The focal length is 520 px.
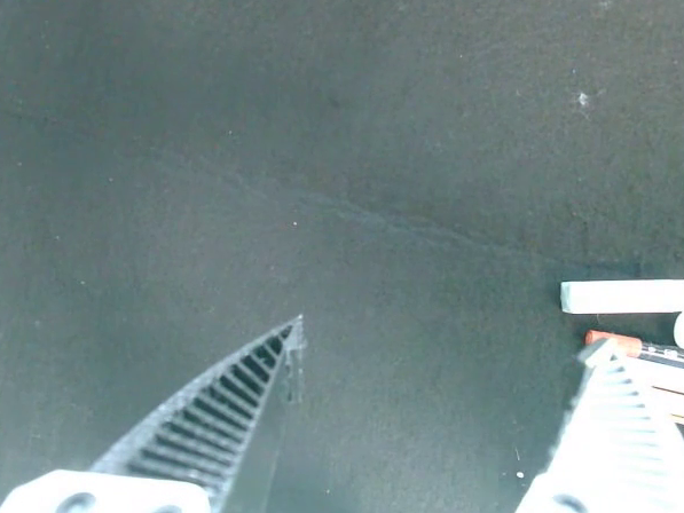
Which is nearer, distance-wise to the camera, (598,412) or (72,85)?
(598,412)

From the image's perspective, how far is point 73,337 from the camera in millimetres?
304

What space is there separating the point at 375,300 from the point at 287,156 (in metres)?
0.10

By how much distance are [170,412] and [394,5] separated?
27.0 cm

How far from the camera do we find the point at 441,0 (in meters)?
0.29

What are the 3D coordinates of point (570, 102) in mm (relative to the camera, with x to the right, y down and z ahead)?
(123, -83, 280)

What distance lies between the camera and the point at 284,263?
0.958 feet

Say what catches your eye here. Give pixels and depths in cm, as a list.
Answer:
- eraser (626, 297): 25.8 cm

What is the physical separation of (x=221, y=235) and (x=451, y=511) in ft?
0.64

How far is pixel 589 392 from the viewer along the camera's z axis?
10.2 centimetres

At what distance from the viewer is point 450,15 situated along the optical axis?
0.29 metres

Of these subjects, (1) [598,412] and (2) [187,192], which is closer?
(1) [598,412]

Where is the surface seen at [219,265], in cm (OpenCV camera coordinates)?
(-7.0, 0.5, 29.7)

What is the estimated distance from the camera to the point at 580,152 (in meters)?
0.28

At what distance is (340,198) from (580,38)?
157 millimetres

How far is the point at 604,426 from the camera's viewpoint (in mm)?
92

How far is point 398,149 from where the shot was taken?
289mm
